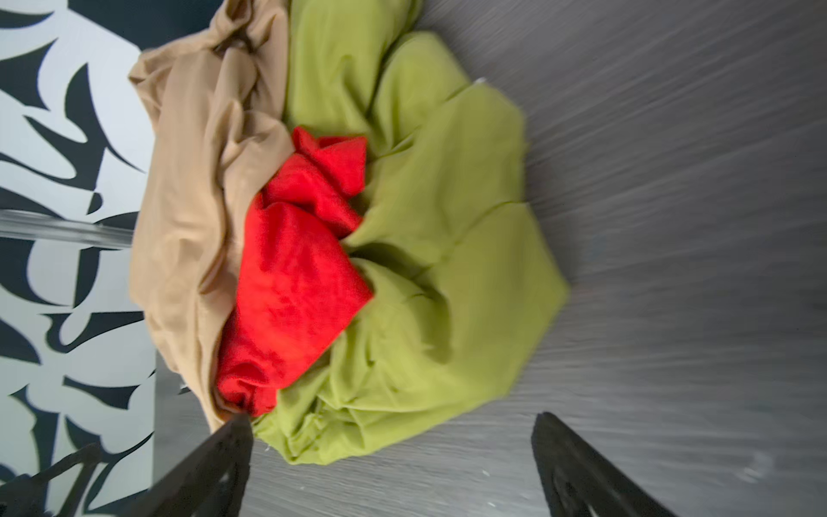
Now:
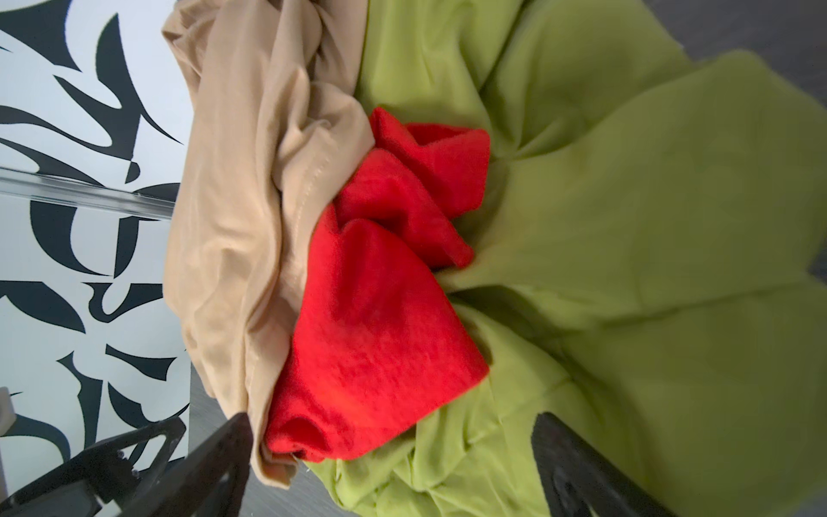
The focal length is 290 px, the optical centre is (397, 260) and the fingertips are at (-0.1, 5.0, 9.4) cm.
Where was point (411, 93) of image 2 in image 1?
[321, 117]
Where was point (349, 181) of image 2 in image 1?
[273, 176]
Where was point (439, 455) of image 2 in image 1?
[350, 373]
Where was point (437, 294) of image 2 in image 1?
[335, 247]
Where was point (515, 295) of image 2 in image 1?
[391, 247]
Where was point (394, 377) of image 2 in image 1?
[310, 313]
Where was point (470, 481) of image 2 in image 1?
[372, 388]
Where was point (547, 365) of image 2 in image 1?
[408, 286]
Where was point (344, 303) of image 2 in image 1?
[269, 259]
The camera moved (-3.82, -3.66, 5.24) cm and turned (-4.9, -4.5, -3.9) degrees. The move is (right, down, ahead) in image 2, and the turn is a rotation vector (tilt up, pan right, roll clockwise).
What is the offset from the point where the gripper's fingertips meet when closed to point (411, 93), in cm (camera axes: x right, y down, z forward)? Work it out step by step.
In image 1: (321, 117)
Lens distortion: small
Without the rotation = (321, 117) rotated by (4.9, 4.5, 3.9) degrees = (353, 83)
Shift in x = 353 - 411 = -58 px
Pixels from centre = 353 - 397 = -44 px
Depth = (focal length * move right - pixels from centre * move ahead) / shift = (290 * (-3.82) - (-44) * 5.24) / (-58) = (-1107.8 - (-230.56)) / (-58) = -877.24 / (-58) = 15.1 cm
Right of the camera: about 0.8 cm
Down from the camera: about -8.1 cm
From the fingertips = (right, down, depth) - fingertips = (0.8, -8.1, 15.1) - (-0.1, 5.0, 9.4) = (0.9, -13.1, 5.7) cm
Between the fingers? no
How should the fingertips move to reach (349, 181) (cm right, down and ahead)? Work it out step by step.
In image 1: (273, 176)
Lens distortion: small
Without the rotation = (273, 176) rotated by (4.9, 4.5, 3.9) degrees = (303, 144)
Shift in x = 303 - 349 = -46 px
Pixels from centre = 303 - 397 = -94 px
Depth = (focal length * move right - pixels from centre * move ahead) / shift = (290 * (-3.82) - (-94) * 5.24) / (-46) = (-1107.8 - (-492.56)) / (-46) = -615.24 / (-46) = 13.4 cm
Right of the camera: about -2.2 cm
Down from the camera: about -3.5 cm
From the fingertips = (right, down, depth) - fingertips = (-2.2, -3.5, 13.4) - (-0.1, 5.0, 9.4) = (-2.1, -8.5, 4.0) cm
Between the fingers? no
